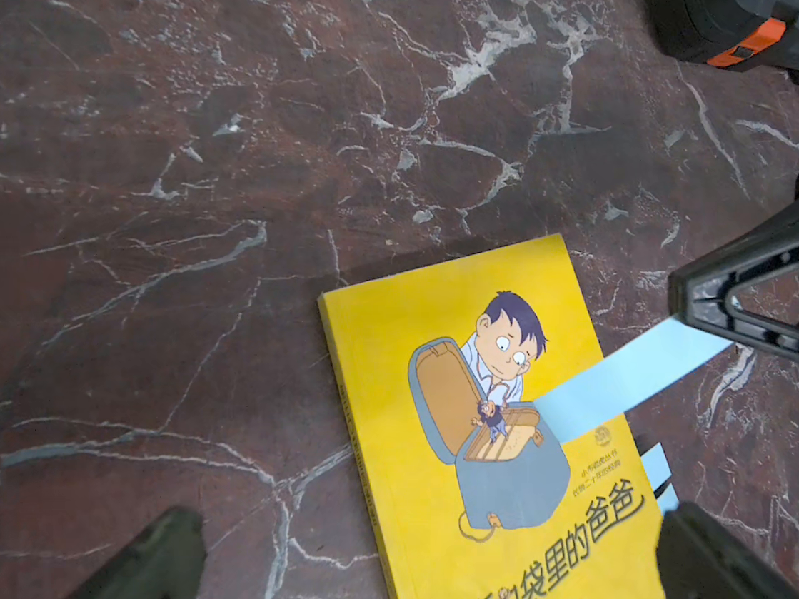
Prompt: With the least rotation, the arm should get the pale blue paper sticky note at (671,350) off the edge of the image. Should the camera yaw right or left?
Response: Left

Prompt: Would nudging the camera rightward bring the pale blue paper sticky note closer to the middle of the view?
Response: Yes

